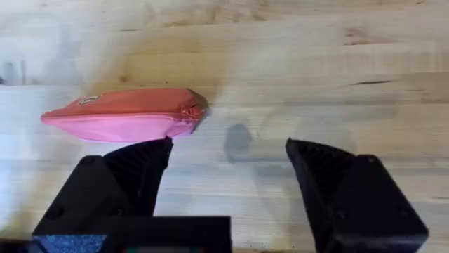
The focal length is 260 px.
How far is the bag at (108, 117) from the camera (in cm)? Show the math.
True size: about 23.7 cm
Opposite edges: (44, 122), (204, 110)
Size in pixels = sqrt((204 - 44)^2 + (122 - 110)^2) = 160 px
Depth = focal length * true size / size in pixels = 260 * 23.7 / 160 = 38.5 cm
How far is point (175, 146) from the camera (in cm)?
43.6
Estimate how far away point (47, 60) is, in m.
0.472
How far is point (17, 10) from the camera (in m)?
0.481
